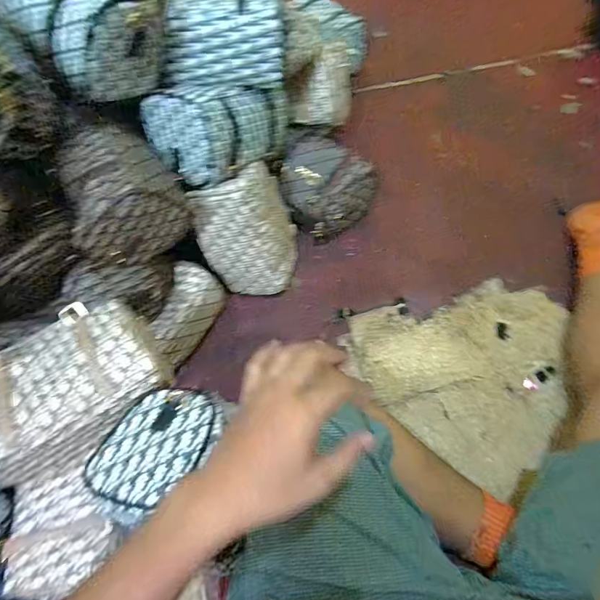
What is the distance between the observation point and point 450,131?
1001 millimetres

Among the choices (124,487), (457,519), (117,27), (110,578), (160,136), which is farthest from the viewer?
(160,136)

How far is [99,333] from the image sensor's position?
523mm

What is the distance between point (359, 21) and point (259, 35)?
68.8 centimetres

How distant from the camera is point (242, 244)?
0.690m

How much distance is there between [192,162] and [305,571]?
0.539 metres

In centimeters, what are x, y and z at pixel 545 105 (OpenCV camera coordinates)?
(58.3, -46.2, 94.5)

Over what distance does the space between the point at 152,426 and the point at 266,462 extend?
0.718ft

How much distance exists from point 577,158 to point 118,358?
1.118 metres

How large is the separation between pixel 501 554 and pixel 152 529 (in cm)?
43.0

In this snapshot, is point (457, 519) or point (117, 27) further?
point (457, 519)

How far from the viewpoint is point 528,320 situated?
2.421 feet

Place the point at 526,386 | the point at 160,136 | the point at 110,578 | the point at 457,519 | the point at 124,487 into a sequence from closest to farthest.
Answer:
the point at 110,578, the point at 124,487, the point at 457,519, the point at 160,136, the point at 526,386

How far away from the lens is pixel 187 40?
568 millimetres

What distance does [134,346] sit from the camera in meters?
0.507

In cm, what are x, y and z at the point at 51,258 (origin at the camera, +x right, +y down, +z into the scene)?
(-36.8, -6.1, 61.8)

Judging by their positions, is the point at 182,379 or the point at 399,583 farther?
the point at 182,379

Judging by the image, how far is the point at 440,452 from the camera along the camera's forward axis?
0.651 m

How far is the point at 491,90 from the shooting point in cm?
93.4

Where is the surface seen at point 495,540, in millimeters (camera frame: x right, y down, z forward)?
(242, 297, 507)

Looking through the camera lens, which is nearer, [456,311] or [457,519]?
[457,519]

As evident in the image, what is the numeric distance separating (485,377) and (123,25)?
28.59 inches

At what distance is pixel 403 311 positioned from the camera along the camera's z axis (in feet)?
2.539
